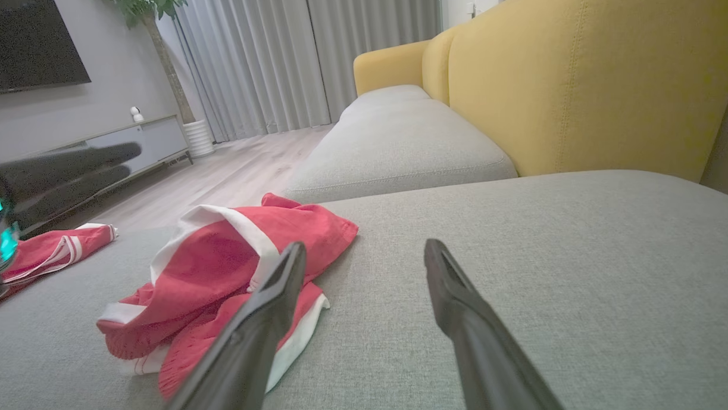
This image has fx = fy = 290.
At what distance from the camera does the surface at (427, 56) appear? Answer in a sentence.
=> In this image, the depth of the surface at (427, 56) is roughly 224.6 centimeters.
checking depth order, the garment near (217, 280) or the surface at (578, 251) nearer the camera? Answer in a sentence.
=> Comparing the garment near (217, 280) and the surface at (578, 251), the smaller distance from the camera belongs to the garment near (217, 280).
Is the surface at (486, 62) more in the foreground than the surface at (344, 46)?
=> Yes
